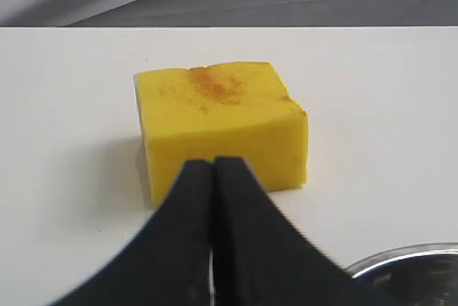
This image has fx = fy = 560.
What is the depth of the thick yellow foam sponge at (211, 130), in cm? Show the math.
True size ≈ 10.9 cm
Endpoints: (144, 138), (307, 119)
Apparent size = √((307 − 144)² + (138 − 119)²) = 164 px
Depth = focal length × true size ÷ apparent size = 560 × 10.9 ÷ 164 = 37.2 cm
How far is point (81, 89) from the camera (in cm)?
53.5
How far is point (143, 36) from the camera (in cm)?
63.3
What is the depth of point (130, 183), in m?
0.413
